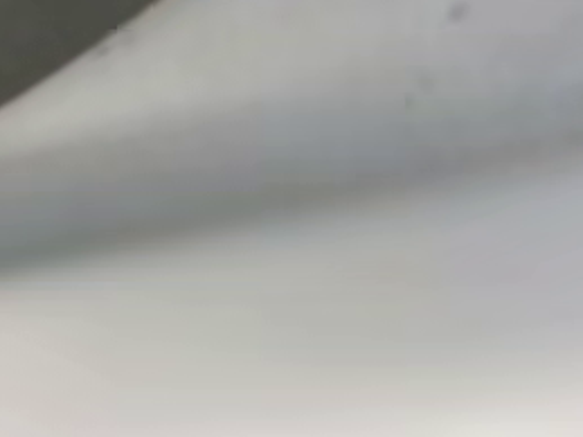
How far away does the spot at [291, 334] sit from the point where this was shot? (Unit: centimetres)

That's 10 centimetres.

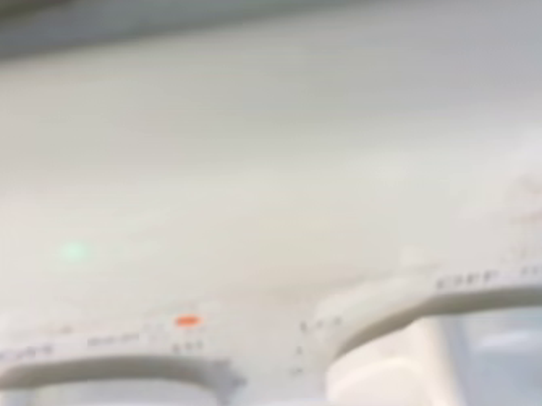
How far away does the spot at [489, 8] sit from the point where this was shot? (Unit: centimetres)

That's 12 centimetres.

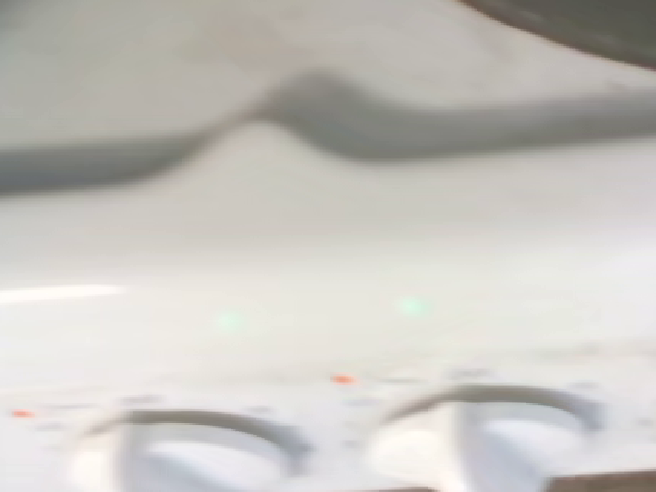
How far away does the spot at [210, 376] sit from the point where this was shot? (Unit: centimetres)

That's 18 centimetres.

